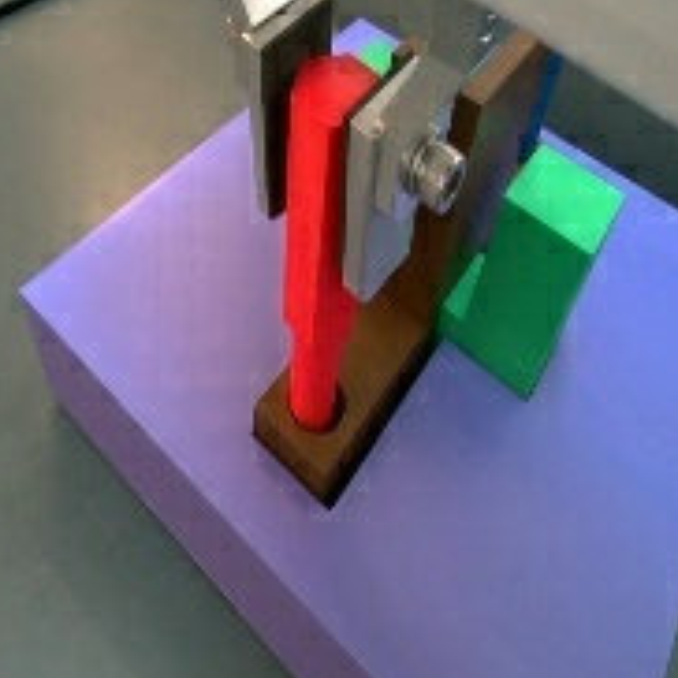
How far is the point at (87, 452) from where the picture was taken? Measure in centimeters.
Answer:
Around 24.3 cm.
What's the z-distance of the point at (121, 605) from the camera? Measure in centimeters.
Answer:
Around 21.4 cm.
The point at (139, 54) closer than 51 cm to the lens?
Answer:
Yep.
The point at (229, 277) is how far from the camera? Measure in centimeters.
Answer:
Around 22.9 cm.
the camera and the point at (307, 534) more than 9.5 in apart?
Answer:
Nope.
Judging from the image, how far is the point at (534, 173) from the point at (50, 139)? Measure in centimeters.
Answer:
Around 28.4 cm.
